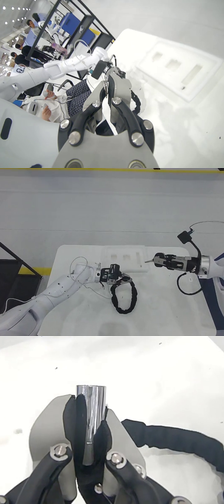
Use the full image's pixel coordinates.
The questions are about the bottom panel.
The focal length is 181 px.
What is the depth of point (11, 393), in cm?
43.9
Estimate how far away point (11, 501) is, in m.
0.07
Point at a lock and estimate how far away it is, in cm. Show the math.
Location: (90, 407)
Opposite edges: (91, 385), (91, 464)
Size in pixels = 464 - 385 = 79 px
Actual size ≈ 4.9 cm
Distance = focal length × actual size / size in pixels = 181 × 4.9 / 79 = 11.2 cm
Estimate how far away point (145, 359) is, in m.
0.40
